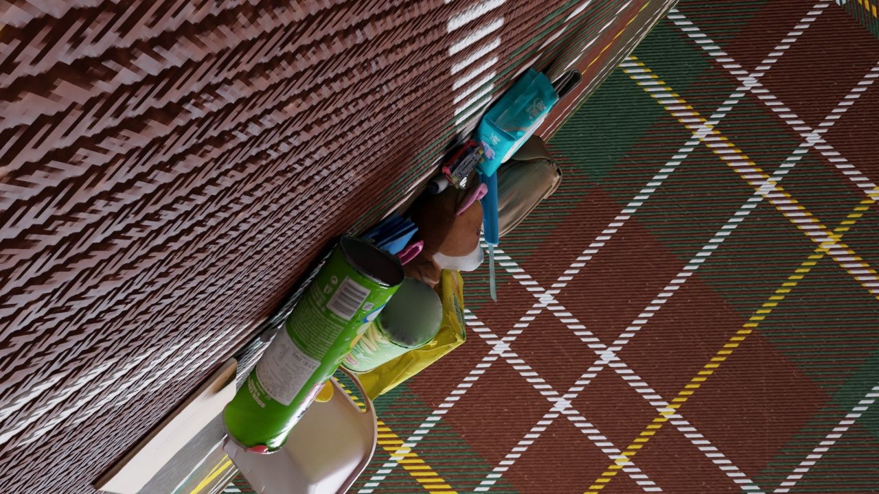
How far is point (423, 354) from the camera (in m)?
0.879
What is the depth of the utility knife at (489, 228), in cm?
82.1
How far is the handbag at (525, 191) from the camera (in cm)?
93.4
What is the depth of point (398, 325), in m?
0.662
